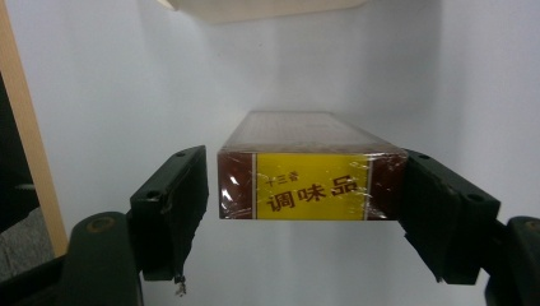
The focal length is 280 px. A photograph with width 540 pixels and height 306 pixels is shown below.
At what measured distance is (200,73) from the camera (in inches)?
7.83

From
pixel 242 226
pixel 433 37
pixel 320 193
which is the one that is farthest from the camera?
pixel 242 226

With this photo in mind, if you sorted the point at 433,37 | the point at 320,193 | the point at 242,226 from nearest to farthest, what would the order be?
1. the point at 320,193
2. the point at 433,37
3. the point at 242,226

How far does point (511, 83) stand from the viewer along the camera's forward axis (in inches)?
7.75

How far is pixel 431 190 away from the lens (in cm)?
7.2

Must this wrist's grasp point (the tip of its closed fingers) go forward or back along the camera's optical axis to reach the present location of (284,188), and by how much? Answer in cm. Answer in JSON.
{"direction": "back", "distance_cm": 2.4}

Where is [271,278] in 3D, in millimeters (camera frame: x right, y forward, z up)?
(2, 240, -109)

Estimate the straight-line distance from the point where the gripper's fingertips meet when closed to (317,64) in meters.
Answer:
0.111

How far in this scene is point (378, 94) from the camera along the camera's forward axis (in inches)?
7.88

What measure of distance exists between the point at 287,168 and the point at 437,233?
42 millimetres

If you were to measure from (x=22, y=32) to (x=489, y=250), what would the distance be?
0.281 m

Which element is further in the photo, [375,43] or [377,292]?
[377,292]

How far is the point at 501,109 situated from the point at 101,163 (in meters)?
0.305

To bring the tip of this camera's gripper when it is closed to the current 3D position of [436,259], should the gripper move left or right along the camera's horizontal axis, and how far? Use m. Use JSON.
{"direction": "right", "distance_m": 0.035}

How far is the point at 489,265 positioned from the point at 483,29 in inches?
7.53

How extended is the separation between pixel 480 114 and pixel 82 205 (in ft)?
1.044

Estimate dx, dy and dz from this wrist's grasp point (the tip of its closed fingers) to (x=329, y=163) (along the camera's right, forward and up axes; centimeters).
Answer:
(0.7, -3.7, 0.4)

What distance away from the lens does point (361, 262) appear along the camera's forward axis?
23.3 centimetres

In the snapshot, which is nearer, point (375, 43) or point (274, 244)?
point (375, 43)

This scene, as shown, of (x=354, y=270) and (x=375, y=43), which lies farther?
(x=354, y=270)

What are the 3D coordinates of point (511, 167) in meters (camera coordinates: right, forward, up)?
(0.186, 0.211, -0.012)

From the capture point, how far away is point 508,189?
216 mm

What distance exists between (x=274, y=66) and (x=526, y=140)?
0.197 metres

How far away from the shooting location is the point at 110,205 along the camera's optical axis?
0.738ft

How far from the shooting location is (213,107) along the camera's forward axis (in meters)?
0.205

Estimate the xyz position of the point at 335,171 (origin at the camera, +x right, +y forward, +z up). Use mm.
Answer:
(18, 76, -5)

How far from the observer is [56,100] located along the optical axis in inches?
8.05
